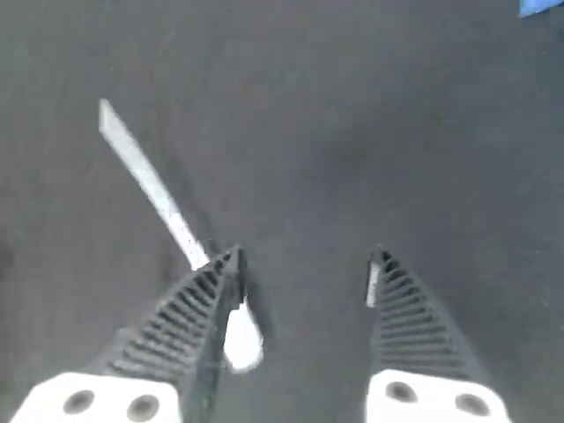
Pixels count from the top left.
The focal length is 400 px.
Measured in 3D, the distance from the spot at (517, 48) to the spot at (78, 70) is 9 inches.
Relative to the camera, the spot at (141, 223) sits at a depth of 8 inches.
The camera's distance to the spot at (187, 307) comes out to 4 inches.
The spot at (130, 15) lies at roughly 8 inches from the camera.
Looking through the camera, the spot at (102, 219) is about 8 inches away.
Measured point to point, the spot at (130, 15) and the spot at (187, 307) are 7 inches apart.
